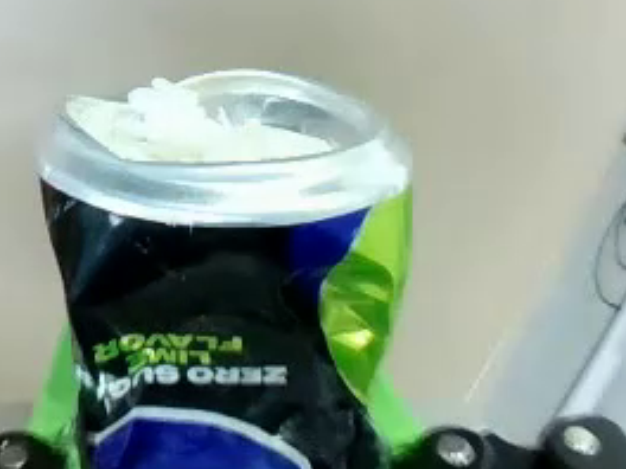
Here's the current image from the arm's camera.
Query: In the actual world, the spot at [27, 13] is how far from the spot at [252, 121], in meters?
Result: roughly 0.154 m
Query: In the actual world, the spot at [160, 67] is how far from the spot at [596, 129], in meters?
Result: roughly 0.169 m
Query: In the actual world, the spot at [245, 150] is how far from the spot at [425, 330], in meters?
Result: roughly 0.217 m
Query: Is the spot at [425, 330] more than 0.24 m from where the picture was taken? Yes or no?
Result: yes
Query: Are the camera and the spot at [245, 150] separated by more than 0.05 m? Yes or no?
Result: yes
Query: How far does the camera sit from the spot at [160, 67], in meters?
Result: roughly 0.267 m
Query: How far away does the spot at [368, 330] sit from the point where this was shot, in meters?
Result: roughly 0.124 m
